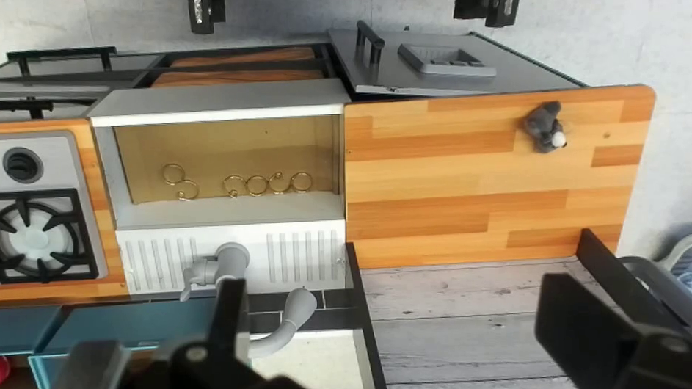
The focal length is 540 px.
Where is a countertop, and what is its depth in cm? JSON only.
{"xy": [425, 172], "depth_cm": 77.2}
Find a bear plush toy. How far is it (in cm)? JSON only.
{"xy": [546, 128], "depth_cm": 72.2}
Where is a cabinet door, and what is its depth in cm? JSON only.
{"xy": [447, 63], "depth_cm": 86.1}
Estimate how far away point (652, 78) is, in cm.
134.2
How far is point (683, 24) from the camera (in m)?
1.28
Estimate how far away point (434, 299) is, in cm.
80.5
